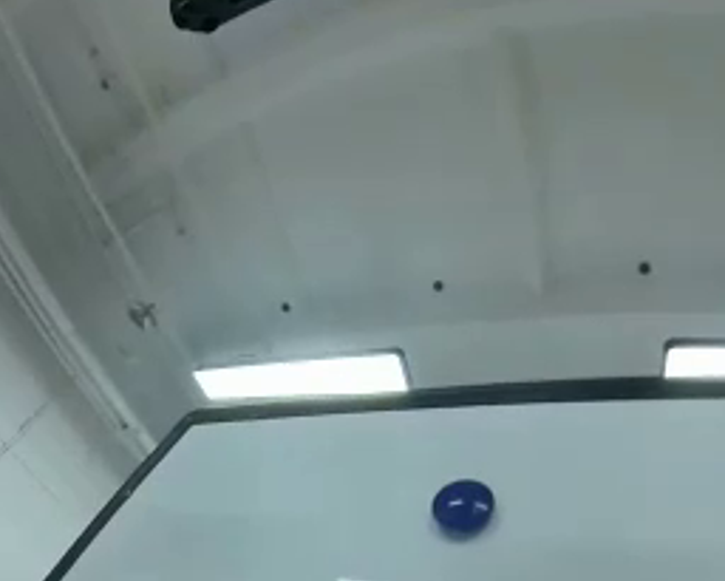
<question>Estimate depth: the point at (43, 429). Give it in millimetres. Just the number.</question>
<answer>2367</answer>
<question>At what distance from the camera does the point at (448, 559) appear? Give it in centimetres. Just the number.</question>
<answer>16.2</answer>
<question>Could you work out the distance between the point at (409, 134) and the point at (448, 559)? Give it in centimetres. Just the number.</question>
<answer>214.4</answer>
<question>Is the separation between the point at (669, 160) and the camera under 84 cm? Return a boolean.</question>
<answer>False</answer>
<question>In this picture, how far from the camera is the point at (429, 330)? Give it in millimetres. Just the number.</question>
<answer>2464</answer>
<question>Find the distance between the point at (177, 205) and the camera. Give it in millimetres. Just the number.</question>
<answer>2697</answer>
